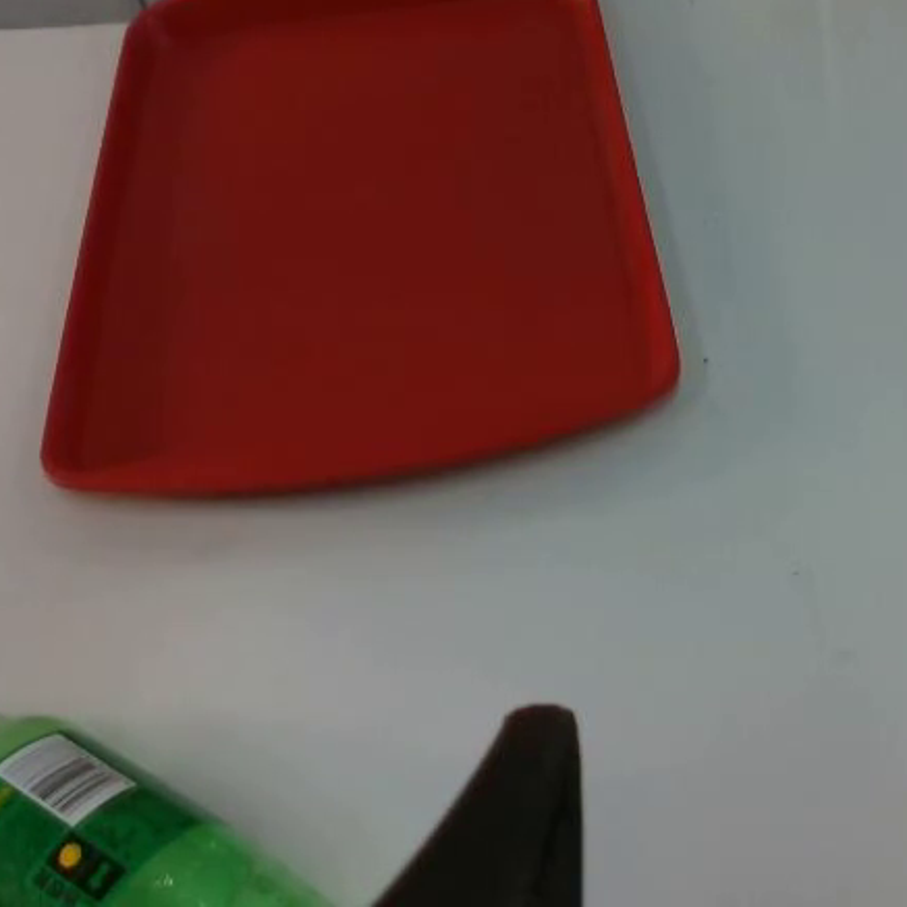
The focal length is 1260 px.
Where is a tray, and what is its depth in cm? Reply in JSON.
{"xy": [360, 204], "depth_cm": 60.6}
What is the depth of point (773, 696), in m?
0.427
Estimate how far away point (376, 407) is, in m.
0.521
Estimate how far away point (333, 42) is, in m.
0.696
